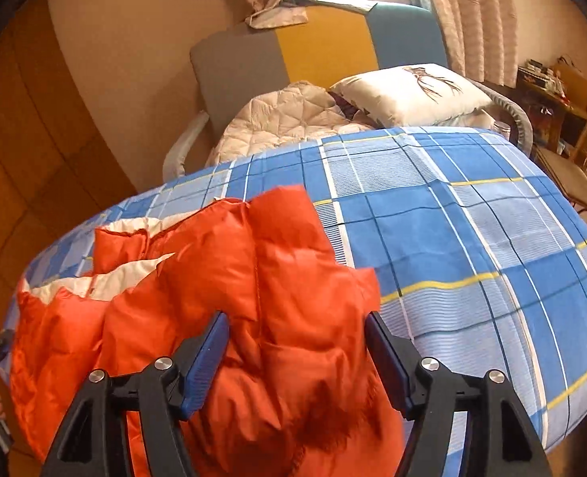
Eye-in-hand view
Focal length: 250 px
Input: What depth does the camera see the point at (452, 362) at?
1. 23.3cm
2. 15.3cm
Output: 2
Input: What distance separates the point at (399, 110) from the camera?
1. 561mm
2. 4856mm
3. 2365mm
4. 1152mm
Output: 1
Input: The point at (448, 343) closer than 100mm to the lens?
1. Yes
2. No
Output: 2
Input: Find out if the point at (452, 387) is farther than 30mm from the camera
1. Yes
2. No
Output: 1
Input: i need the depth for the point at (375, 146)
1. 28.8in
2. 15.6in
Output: 2
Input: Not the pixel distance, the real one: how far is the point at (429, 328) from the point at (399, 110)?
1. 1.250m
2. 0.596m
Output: 2
